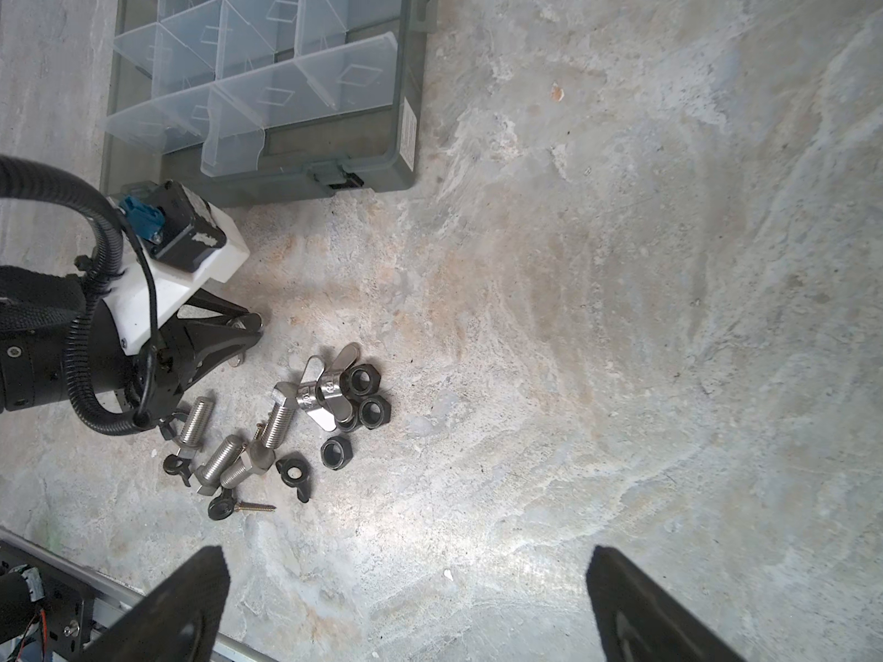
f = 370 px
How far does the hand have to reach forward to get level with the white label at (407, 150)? 21.5 centimetres or so.
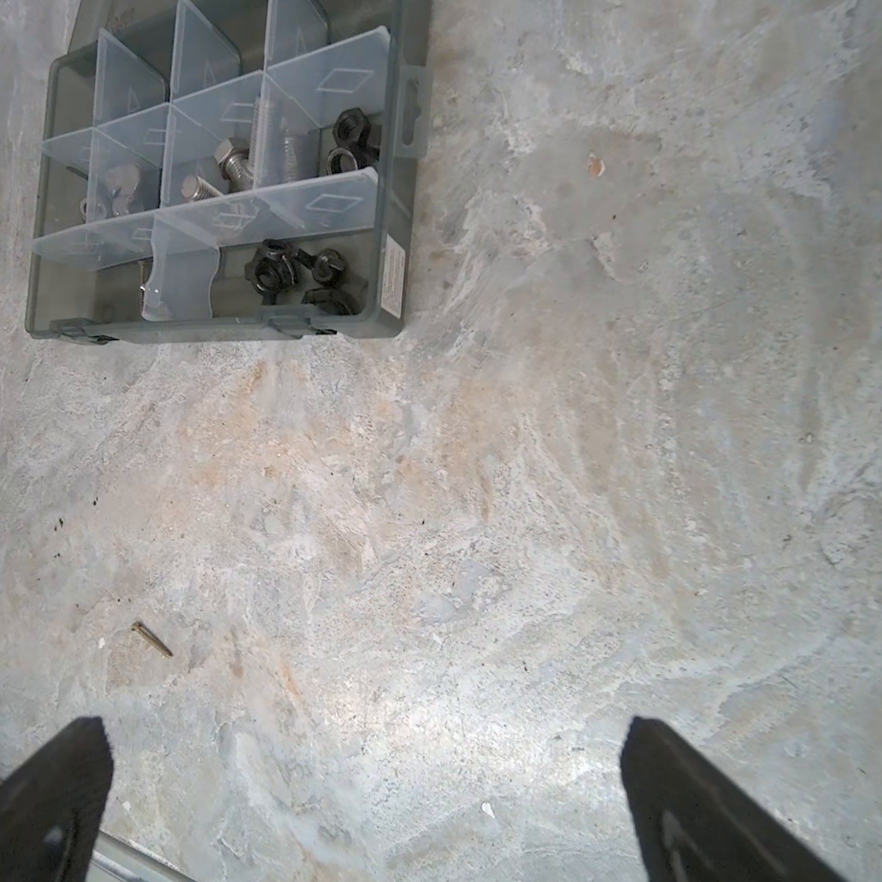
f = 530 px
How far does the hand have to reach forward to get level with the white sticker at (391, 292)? 21.6 centimetres or so.
